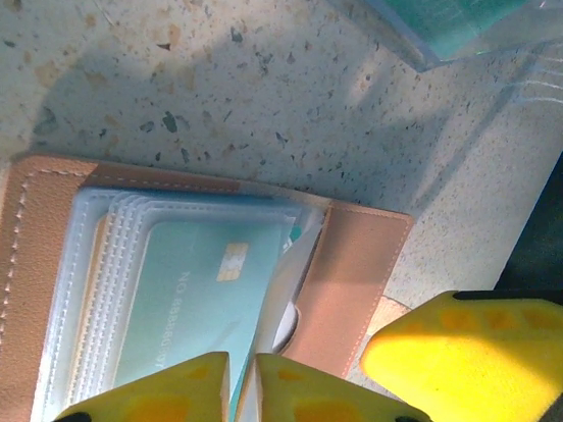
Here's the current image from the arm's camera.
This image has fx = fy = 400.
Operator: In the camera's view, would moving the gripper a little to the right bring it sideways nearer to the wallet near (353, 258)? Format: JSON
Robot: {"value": "yes"}
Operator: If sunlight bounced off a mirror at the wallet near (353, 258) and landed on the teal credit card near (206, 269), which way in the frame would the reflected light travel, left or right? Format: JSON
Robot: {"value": "left"}
